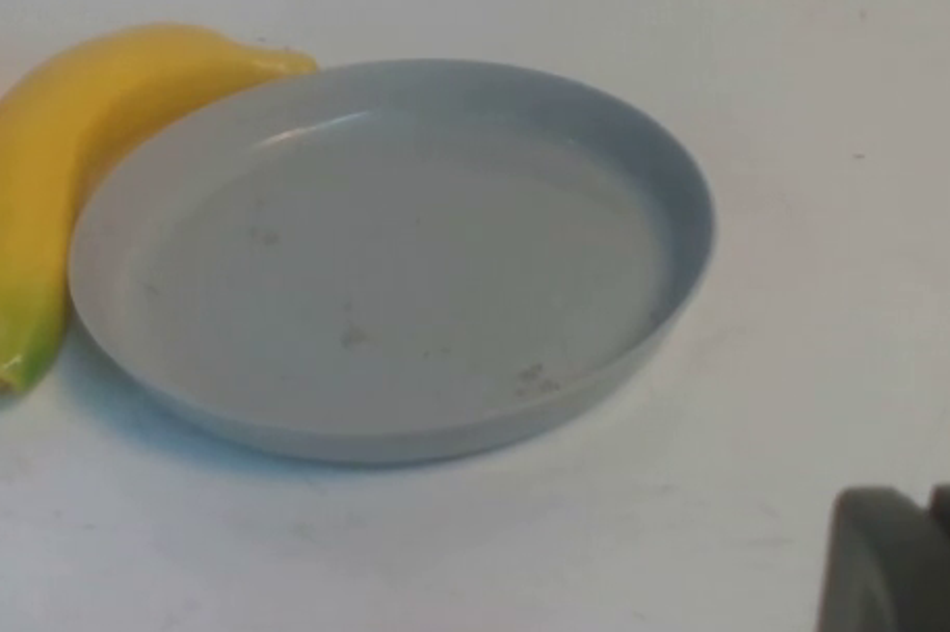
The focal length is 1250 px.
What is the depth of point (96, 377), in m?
0.339
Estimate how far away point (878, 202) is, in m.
0.390
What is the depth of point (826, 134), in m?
0.422
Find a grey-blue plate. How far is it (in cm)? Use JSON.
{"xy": [410, 437], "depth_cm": 29.9}
